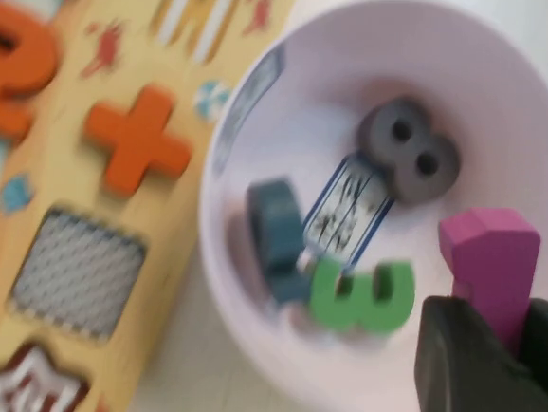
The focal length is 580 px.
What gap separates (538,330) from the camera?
0.11 metres

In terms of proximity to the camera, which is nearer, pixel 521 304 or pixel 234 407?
pixel 521 304

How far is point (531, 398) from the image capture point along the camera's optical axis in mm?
75

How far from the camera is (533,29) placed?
261 millimetres

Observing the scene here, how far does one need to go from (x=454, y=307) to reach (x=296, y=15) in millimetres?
162

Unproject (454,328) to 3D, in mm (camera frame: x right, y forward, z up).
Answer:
(30, 97, -21)

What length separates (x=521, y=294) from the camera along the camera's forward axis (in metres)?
0.11

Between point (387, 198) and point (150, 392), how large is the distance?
0.12 m

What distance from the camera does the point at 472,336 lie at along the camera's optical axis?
94 millimetres

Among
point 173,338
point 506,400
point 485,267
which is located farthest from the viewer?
point 173,338

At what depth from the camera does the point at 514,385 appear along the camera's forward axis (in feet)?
0.26

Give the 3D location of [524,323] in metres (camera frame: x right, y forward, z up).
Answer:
(0.048, 0.112, -0.023)

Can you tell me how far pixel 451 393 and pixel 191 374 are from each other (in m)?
0.15

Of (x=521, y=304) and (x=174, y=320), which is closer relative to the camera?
(x=521, y=304)

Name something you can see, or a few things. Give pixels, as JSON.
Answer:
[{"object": "loose white label", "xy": [348, 211]}]

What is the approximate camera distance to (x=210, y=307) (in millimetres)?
222

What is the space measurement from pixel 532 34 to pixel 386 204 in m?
0.11

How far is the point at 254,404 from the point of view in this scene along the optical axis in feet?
0.72
